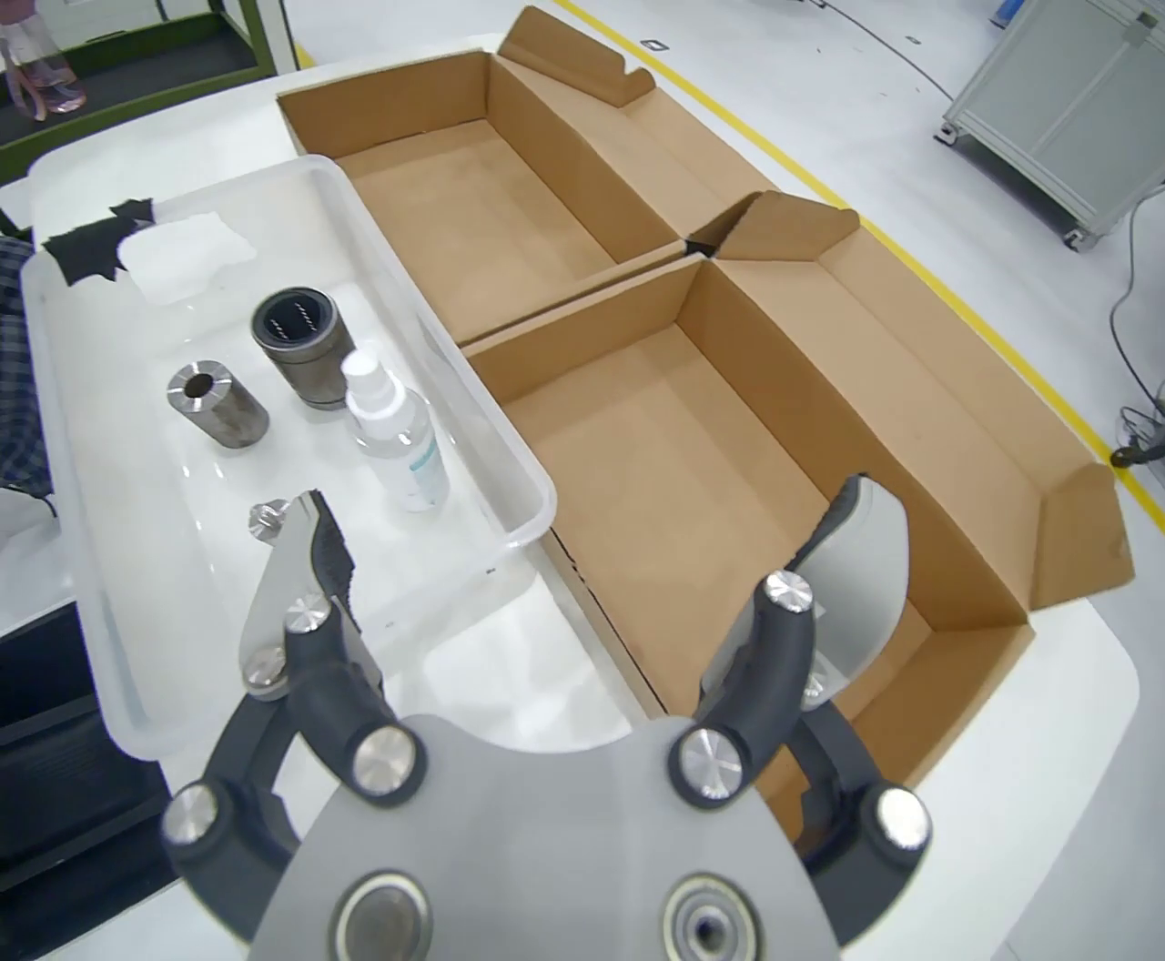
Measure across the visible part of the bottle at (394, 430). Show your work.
True span ≈ 3.6 cm
Opposite edges: (356, 442), (431, 420)
Span in the image = √((431 − 356)² + (442 − 420)²) = 78 px
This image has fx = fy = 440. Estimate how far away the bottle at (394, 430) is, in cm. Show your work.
Depth = focal length × true span ÷ span in the image = 440 × 3.6 ÷ 78 = 20.3 cm
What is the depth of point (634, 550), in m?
0.30
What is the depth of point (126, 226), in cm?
24.7
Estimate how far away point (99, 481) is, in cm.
27.8
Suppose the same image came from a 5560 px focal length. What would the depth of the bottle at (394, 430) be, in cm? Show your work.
Depth = focal length × true span ÷ span in the image = 5560 × 3.6 ÷ 78 = 256.6 cm
